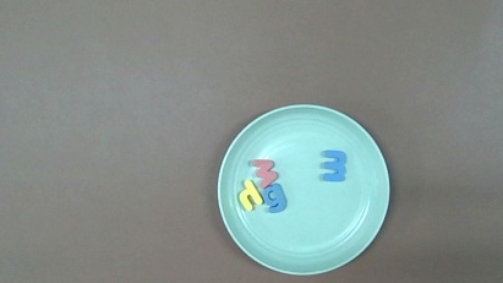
Set the gripper width for the round pale green plate: how wide is it in mm? 200
How far off is the round pale green plate from whoever took this picture in mm? 578
